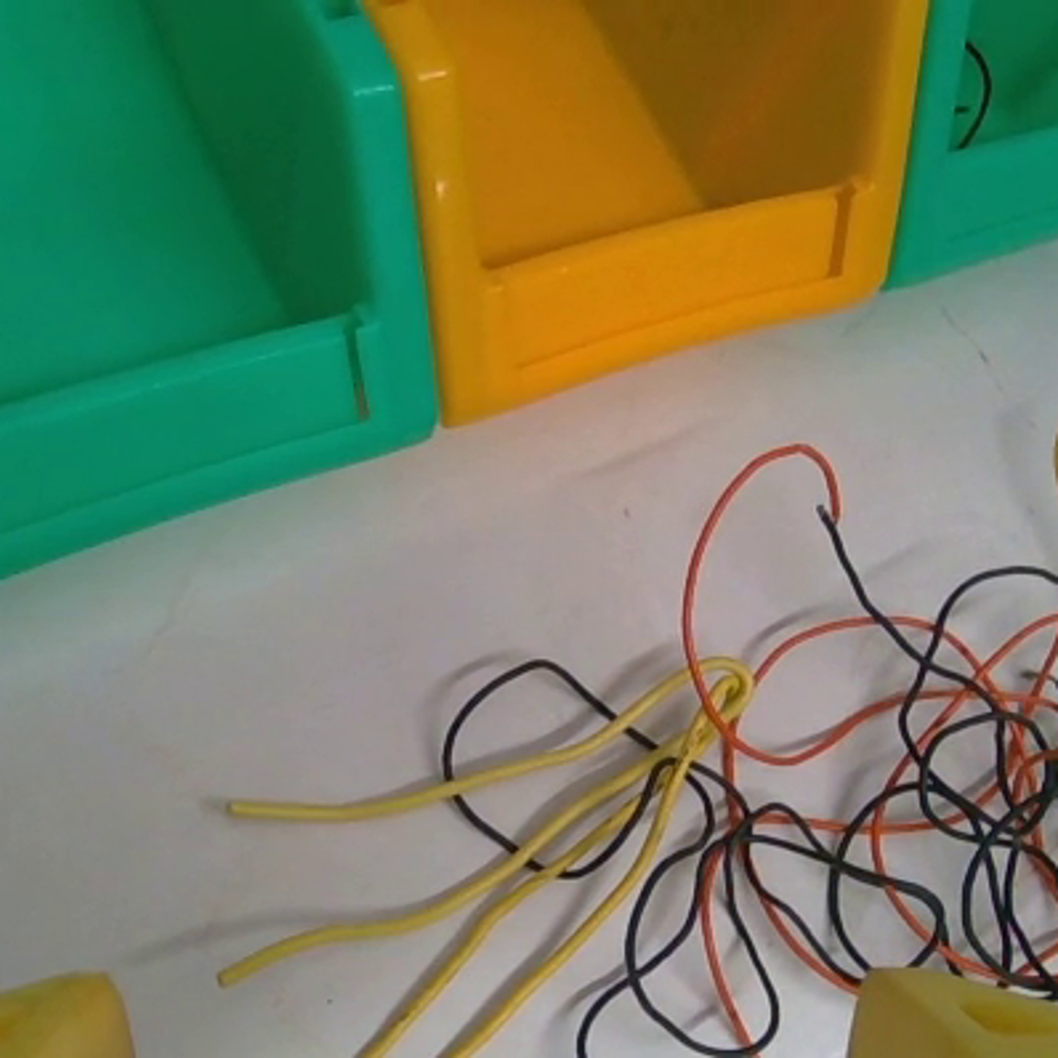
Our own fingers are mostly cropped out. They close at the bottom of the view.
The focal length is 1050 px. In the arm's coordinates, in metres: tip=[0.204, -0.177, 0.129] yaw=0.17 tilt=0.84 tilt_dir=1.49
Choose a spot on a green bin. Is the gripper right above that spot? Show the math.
Green bin: at (102, 453)
Going straight down, the gripper lands at: (327, 1026)
Offset right in the picture ~ -0.048 m
Offset up in the picture ~ 0.093 m
Picture right, in the arm's axes = (cos(yaw), sin(yaw)) = (cos(0.17), sin(0.17)) = (0.986, 0.169)
Picture up, in the arm's axes = (-sin(yaw), cos(yaw)) = (-0.169, 0.986)
Move = offset right * picture right + offset up * picture up = -0.048 * (0.986, 0.169) + 0.093 * (-0.169, 0.986) = (-0.063, 0.084) m
Goal = tip + move = (0.204, -0.177) + (-0.063, 0.084) = (0.141, -0.093) m
Length of the move = sqrt((-0.063)**2 + 0.084**2) = 0.105 m
Lined up (within 0.02 m)? 0.105 >= 0.02, so no
